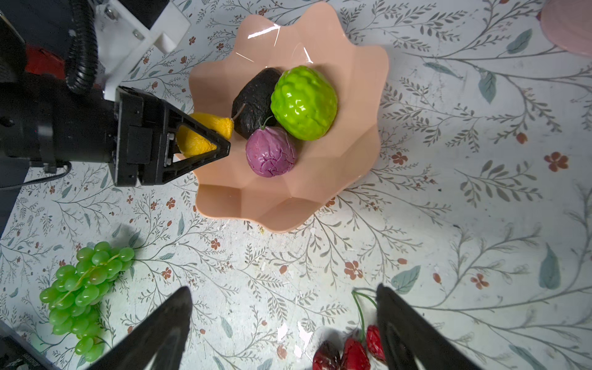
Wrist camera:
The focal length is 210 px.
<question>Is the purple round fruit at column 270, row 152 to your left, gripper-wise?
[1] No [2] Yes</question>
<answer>[2]</answer>
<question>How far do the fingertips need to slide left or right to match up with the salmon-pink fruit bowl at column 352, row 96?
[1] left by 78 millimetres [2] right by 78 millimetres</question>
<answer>[2]</answer>
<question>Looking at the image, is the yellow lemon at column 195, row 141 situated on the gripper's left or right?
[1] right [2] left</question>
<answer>[2]</answer>
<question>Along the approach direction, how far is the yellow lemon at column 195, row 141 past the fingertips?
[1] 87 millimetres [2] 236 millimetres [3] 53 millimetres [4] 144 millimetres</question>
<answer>[4]</answer>
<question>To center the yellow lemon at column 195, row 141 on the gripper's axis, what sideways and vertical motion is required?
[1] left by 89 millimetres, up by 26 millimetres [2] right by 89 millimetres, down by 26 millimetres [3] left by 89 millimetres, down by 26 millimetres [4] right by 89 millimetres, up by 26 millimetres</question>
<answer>[1]</answer>
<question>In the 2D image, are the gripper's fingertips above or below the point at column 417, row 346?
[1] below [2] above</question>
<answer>[2]</answer>
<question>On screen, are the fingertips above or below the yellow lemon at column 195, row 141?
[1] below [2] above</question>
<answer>[1]</answer>
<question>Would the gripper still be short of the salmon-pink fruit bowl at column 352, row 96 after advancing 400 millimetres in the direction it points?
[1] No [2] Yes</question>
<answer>[1]</answer>
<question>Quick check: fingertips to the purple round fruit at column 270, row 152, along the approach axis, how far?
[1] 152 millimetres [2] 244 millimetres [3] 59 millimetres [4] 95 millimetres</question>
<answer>[1]</answer>
